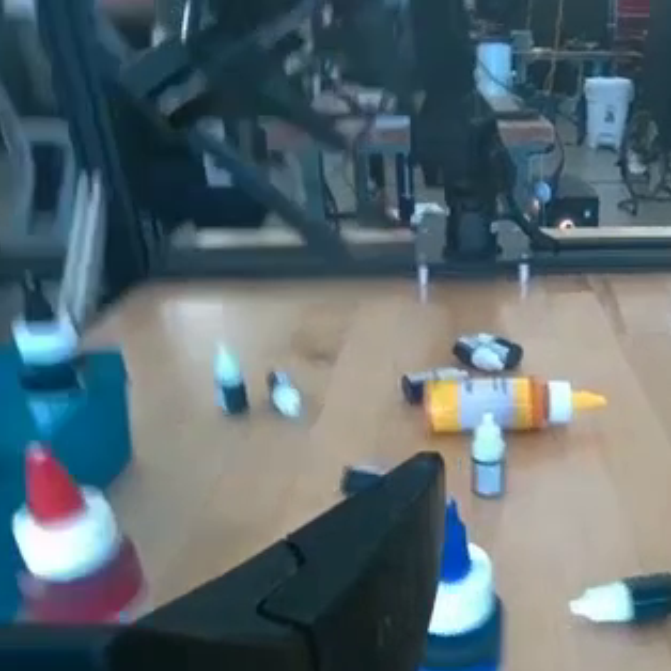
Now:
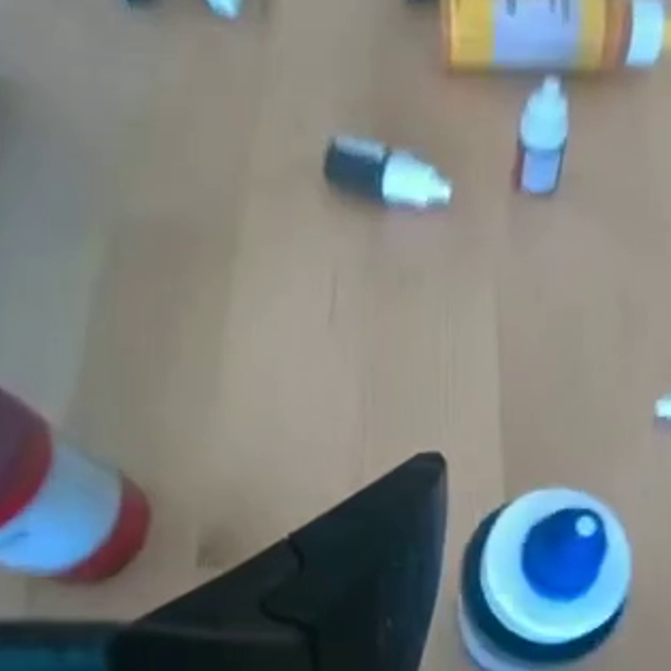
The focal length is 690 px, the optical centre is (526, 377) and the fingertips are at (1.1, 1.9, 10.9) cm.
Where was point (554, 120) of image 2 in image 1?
[492, 438]
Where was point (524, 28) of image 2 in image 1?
[478, 402]
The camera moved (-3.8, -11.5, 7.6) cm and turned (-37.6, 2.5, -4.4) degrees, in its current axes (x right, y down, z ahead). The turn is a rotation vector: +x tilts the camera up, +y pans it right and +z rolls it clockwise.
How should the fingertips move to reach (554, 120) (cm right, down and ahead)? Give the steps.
In image 1: (492, 438)
Lens distortion: small
With the camera's turn undone = (492, 438) rotated by (37.6, -2.5, 4.4) degrees = (466, -69)
Parallax in y = -69 - 120 = -189 px
Pixels from centre = -69 - 377 = -446 px
Depth = (focal length * move down - pixels from centre * move ahead) / parallax = (690 * (-11.5) - (-446) * 7.6) / (-189) = (-7935 - (-3389.6)) / (-189) = -4545.4 / (-189) = 24.0 cm
Right of the camera = (x - centre x) * depth / focal length = (554 - 526) * 24.0 / 690 = 1.0 cm
Down from the camera = (y - centre y) * depth / focal length = (120 - 377) * 24.0 / 690 = -8.9 cm
Offset = (right, down, depth) - fingertips = (1.0, -8.9, 24.0) - (1.1, 1.9, 10.9) = (-0.1, -10.8, 13.1) cm
Between the fingers? no
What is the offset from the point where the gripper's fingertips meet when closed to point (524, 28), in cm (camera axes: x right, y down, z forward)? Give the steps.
In image 1: (478, 402)
Lens distortion: small
With the camera's turn undone = (478, 402) rotated by (37.6, -2.5, 4.4) degrees = (450, -123)
Parallax in y = -123 - 28 = -151 px
Pixels from centre = -123 - 377 = -500 px
Depth = (focal length * move down - pixels from centre * move ahead) / parallax = (690 * (-11.5) - (-500) * 7.6) / (-151) = (-7935 - (-3800)) / (-151) = -4135 / (-151) = 27.4 cm
Right of the camera = (x - centre x) * depth / focal length = (524 - 526) * 27.4 / 690 = -0.1 cm
Down from the camera = (y - centre y) * depth / focal length = (28 - 377) * 27.4 / 690 = -13.9 cm
Offset = (right, down, depth) - fingertips = (-0.1, -13.9, 27.4) - (1.1, 1.9, 10.9) = (-1.2, -15.8, 16.5) cm
Between the fingers? no
